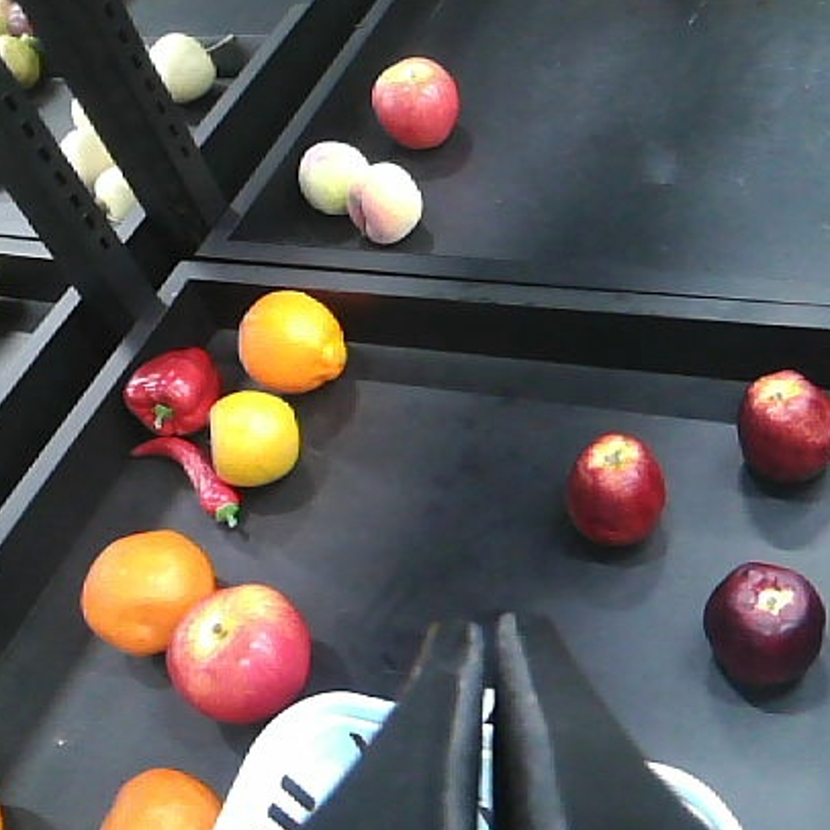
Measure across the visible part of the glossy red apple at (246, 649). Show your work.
Physical span ~ 9.4 cm
Opposite edges: (193, 703), (291, 605)
Apparent span = sqrt((291 - 193)**2 + (703 - 605)**2) = 139 px
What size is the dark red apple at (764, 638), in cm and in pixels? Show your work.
Physical span ~ 7.4 cm
Opposite edges: (764, 563), (764, 685)
Apparent span = 685 - 563 = 122 px
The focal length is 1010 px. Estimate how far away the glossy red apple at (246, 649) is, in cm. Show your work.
Depth = focal length * physical span / apparent span = 1010 * 9.4 / 139 = 68.3 cm
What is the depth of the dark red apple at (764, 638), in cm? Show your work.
Depth = focal length * physical span / apparent span = 1010 * 7.4 / 122 = 61.3 cm
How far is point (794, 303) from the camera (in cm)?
77.2
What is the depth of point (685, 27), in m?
1.209
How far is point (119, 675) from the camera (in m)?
0.812
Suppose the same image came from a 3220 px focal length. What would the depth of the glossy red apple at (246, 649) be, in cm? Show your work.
Depth = focal length * physical span / apparent span = 3220 * 9.4 / 139 = 217.8 cm
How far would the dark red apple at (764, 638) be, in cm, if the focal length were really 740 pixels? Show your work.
Depth = focal length * physical span / apparent span = 740 * 7.4 / 122 = 44.9 cm
